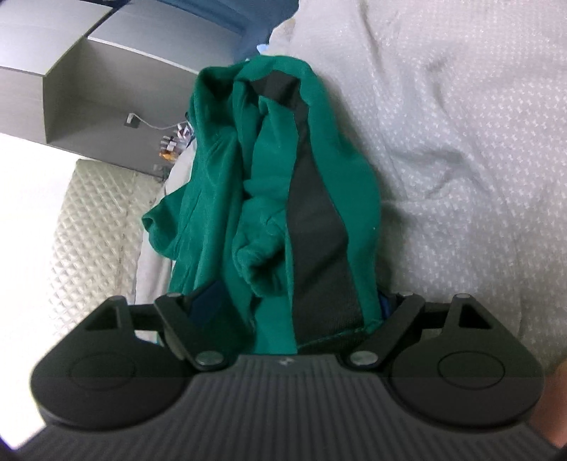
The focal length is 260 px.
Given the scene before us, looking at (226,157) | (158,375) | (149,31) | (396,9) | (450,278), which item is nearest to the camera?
(158,375)

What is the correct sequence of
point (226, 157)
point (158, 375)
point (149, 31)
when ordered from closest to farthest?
point (158, 375) → point (226, 157) → point (149, 31)

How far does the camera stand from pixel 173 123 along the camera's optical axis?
4.515 ft

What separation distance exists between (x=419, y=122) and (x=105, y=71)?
4.962 feet

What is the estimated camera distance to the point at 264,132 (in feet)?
0.894

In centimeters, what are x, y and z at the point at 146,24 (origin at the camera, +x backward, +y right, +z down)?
(-103.1, -81.0, -113.2)

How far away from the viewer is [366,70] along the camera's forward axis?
195mm

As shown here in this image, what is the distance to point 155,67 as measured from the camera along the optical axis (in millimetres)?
1048

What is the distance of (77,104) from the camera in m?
1.039

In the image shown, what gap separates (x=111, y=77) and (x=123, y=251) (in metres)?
0.928

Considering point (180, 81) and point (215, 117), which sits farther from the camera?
point (180, 81)

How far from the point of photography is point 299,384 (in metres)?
0.049

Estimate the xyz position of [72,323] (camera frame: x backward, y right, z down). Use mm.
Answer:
(-730, -868, 416)

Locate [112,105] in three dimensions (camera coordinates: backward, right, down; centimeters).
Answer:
(-118.0, -102.7, -67.3)

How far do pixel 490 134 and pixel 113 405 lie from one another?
0.583 feet

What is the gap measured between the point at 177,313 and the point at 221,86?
0.320 meters

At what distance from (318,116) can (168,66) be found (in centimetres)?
129.8

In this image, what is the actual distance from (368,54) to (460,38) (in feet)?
0.298

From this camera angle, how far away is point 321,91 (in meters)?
0.173

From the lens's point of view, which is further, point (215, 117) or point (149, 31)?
point (149, 31)

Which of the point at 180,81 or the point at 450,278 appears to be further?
the point at 180,81

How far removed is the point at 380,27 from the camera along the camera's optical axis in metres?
0.186

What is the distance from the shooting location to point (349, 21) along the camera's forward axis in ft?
0.710
